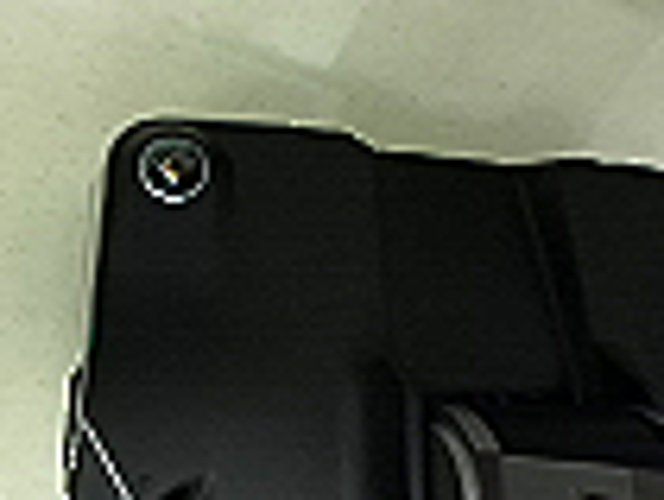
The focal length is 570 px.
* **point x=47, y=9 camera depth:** 75 centimeters
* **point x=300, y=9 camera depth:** 87 centimeters
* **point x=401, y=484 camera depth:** 41 centimeters
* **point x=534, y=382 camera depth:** 51 centimeters
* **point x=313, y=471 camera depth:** 40 centimeters
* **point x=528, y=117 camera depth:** 94 centimeters
